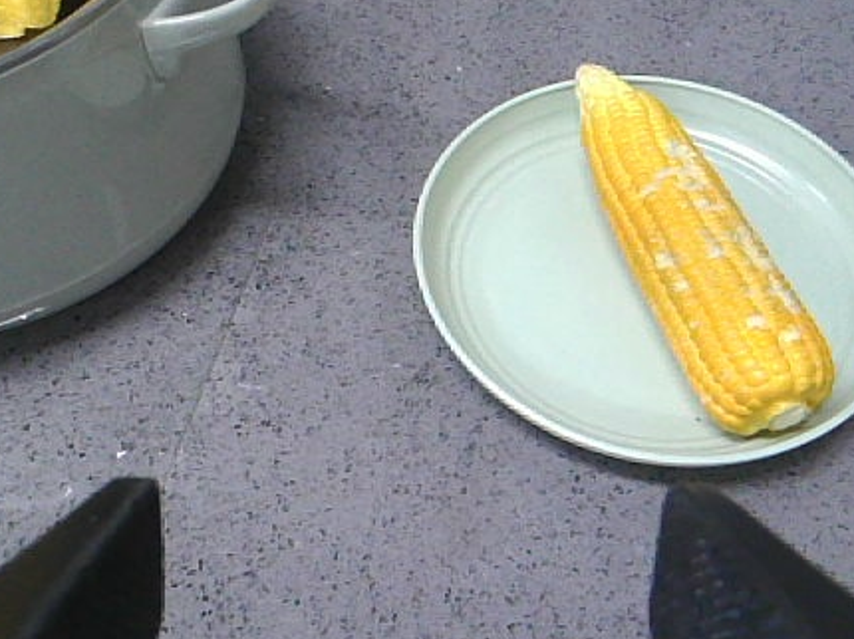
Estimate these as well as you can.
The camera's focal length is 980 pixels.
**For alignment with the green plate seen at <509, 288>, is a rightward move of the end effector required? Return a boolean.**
True

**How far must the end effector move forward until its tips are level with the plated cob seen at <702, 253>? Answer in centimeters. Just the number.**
24.4

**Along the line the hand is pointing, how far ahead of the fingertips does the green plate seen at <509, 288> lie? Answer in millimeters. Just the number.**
281

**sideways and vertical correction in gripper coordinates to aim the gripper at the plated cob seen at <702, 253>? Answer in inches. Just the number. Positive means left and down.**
(-4.2, 1.6)

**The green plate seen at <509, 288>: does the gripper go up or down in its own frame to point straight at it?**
down

